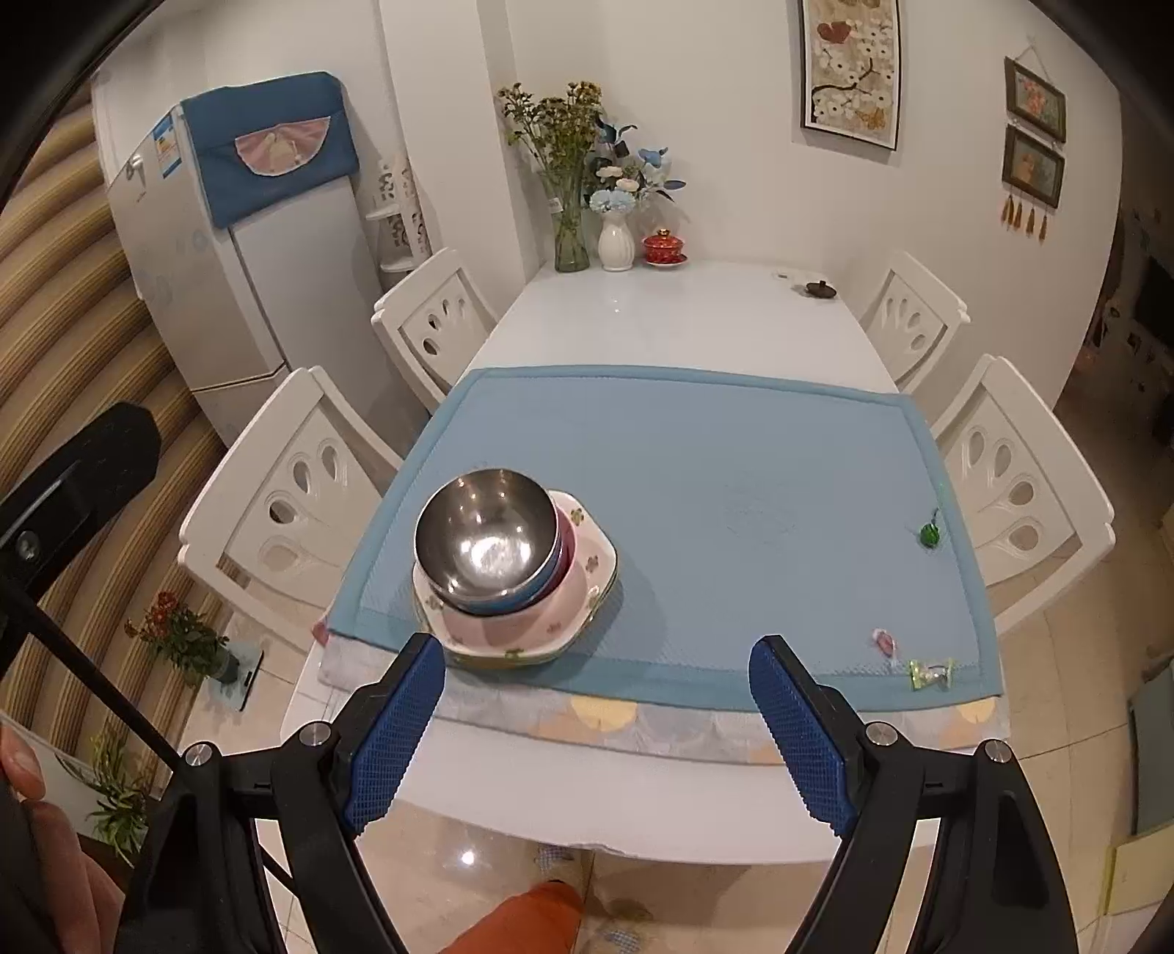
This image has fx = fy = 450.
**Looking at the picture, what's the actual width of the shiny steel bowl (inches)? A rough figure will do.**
Approximately 4 inches.

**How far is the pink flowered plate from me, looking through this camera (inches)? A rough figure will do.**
Approximately 14 inches.

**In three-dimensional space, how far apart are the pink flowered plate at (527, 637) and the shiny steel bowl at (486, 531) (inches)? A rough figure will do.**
Approximately 4 inches.

